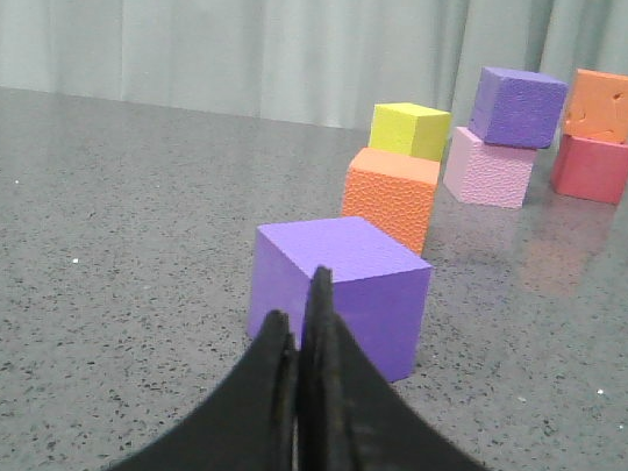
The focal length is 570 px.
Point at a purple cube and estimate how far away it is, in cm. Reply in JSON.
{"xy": [382, 280], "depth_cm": 23.9}
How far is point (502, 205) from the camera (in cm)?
53.5
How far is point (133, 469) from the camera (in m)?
0.062
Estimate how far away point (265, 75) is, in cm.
75.6
